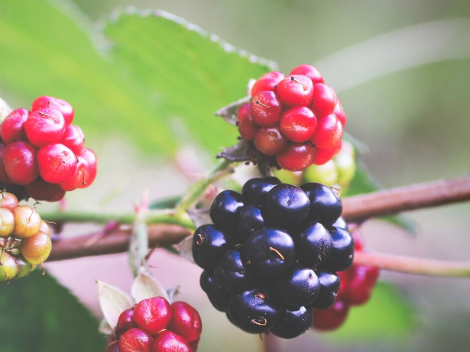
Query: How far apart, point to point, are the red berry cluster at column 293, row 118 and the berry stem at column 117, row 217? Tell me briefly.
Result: It's about 0.033 meters.
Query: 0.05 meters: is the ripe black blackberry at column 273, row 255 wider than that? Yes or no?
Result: no
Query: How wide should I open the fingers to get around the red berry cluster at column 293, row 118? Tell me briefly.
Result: roughly 0.013 meters
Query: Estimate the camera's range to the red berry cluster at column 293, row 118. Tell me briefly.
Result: The camera is 0.088 meters from the red berry cluster at column 293, row 118.
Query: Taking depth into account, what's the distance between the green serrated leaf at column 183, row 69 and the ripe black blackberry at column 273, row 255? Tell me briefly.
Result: That's roughly 0.048 meters.
